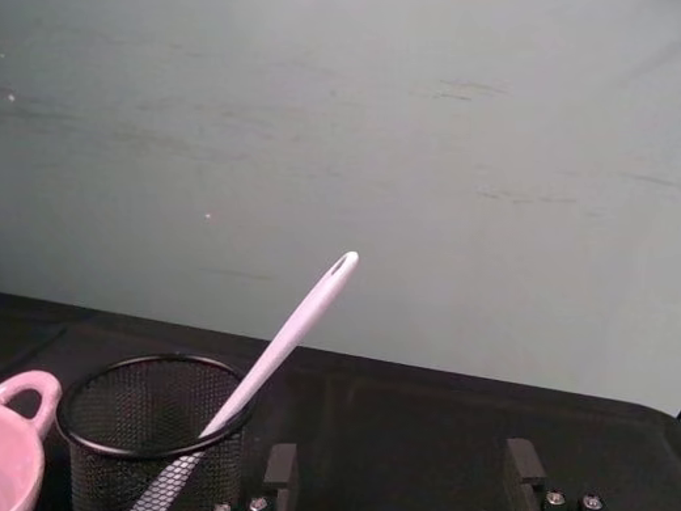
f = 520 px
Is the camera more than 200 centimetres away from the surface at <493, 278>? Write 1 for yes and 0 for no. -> 0
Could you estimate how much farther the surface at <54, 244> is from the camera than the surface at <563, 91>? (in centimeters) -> around 19.0 centimetres
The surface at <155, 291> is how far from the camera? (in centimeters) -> around 88.6 centimetres
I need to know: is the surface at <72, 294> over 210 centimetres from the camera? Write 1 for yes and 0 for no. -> 0
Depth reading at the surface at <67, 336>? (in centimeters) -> around 49.6 centimetres
